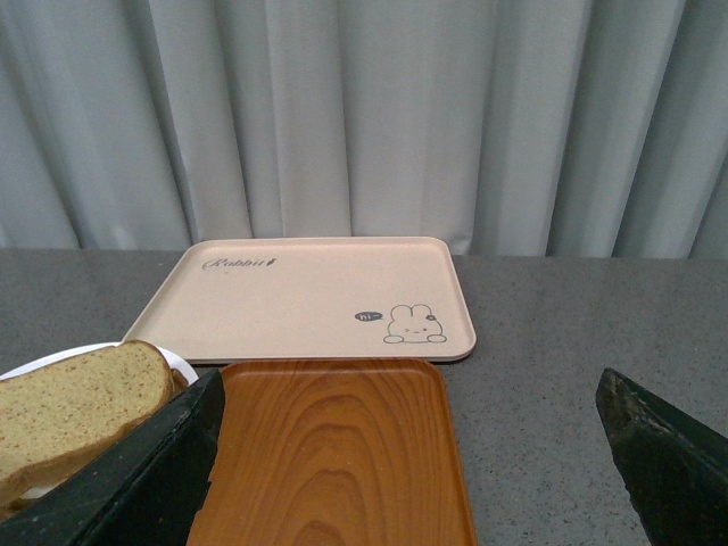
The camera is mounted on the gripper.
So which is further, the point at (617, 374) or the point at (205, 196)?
the point at (205, 196)

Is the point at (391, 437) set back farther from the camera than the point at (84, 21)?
no

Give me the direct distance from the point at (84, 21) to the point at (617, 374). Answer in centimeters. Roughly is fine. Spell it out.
sixty-five centimetres

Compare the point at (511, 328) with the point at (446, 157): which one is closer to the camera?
the point at (511, 328)

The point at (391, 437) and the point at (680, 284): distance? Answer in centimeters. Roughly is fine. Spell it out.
forty-five centimetres

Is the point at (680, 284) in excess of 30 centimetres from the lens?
yes

